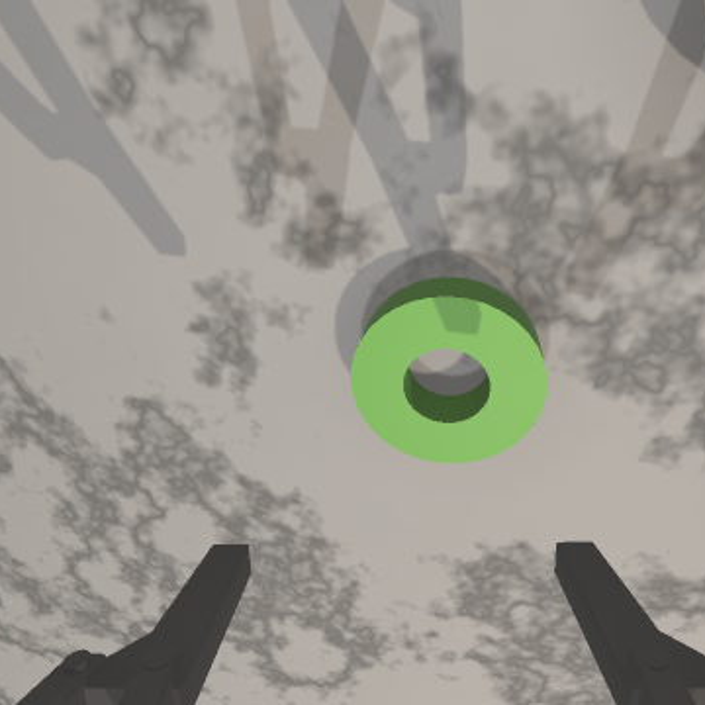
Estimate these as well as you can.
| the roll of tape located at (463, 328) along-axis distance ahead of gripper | 55 mm |
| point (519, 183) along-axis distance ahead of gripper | 59 mm |
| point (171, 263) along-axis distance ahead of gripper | 85 mm |
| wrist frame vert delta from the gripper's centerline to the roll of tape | 52 mm up |
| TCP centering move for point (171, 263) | 90 mm left, 72 mm up |
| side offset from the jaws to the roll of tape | 21 mm right |
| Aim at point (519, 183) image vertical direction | up |
